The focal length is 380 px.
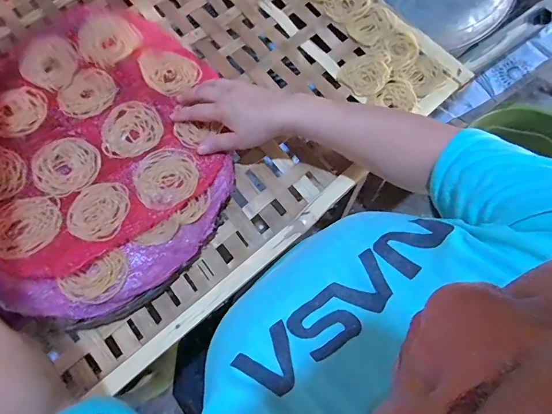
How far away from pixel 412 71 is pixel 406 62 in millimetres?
16

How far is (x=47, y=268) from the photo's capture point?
416 millimetres

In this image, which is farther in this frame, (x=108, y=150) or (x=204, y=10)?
(x=204, y=10)

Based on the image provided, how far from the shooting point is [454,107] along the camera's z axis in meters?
1.070

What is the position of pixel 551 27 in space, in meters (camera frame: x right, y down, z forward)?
(0.800, -0.519, 1.107)

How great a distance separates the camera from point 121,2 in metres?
0.588

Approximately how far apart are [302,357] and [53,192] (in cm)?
35.4

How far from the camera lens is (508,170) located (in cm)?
32.7

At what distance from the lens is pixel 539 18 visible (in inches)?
41.95

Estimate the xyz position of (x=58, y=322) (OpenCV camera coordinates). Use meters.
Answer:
(-0.236, 0.125, 0.414)

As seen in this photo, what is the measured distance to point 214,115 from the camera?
1.491ft

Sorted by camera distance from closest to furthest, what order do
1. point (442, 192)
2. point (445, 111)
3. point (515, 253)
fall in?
point (515, 253)
point (442, 192)
point (445, 111)

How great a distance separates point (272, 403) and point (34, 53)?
0.537m

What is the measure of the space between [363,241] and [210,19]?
1.407 feet

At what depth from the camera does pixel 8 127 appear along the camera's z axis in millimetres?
476

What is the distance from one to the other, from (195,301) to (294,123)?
0.233 m

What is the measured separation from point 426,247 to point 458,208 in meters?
0.076

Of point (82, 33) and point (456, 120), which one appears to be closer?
point (82, 33)

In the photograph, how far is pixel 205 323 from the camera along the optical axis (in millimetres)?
429

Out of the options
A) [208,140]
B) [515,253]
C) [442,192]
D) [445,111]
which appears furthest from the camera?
[445,111]

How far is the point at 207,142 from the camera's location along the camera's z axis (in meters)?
0.475

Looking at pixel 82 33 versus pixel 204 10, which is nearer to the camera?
pixel 82 33

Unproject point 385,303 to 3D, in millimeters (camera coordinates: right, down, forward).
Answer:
(83, 73, 289)
